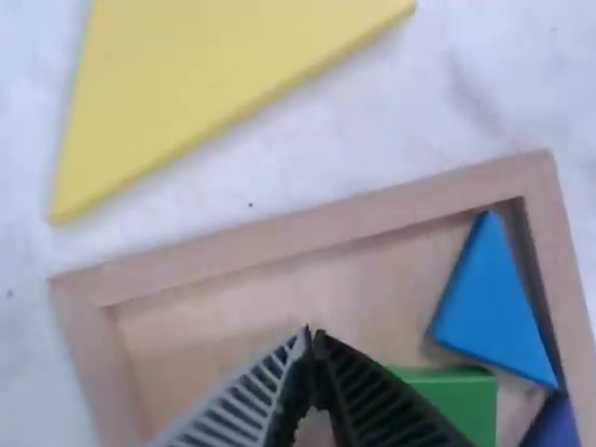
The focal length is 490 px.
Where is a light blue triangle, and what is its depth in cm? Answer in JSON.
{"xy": [482, 320], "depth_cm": 11.8}
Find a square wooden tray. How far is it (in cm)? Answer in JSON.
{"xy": [156, 322], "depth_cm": 11.8}
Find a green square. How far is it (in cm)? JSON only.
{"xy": [463, 392], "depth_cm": 11.9}
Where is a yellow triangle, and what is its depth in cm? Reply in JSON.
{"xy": [174, 69], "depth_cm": 10.7}
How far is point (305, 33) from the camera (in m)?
0.108
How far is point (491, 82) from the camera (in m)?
0.121
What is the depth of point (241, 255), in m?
0.114
